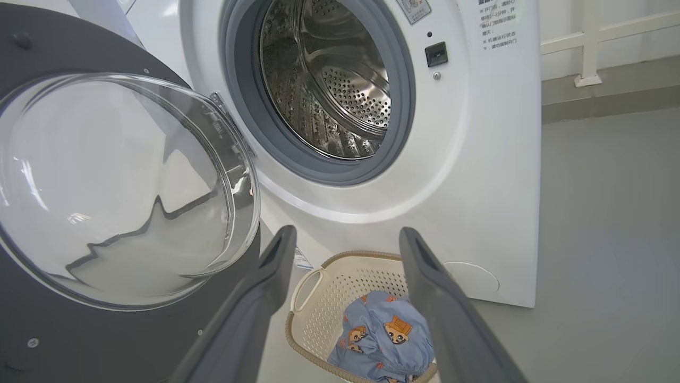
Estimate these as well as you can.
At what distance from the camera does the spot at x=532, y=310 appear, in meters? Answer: The spot at x=532, y=310 sits about 0.443 m away.
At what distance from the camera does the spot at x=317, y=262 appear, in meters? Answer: The spot at x=317, y=262 sits about 0.688 m away.
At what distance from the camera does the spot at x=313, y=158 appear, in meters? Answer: The spot at x=313, y=158 sits about 0.496 m away.
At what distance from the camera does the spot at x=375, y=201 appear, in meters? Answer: The spot at x=375, y=201 sits about 0.460 m away.
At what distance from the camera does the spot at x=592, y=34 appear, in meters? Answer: The spot at x=592, y=34 sits about 0.713 m away.
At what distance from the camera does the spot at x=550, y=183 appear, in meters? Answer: The spot at x=550, y=183 sits about 0.659 m away.
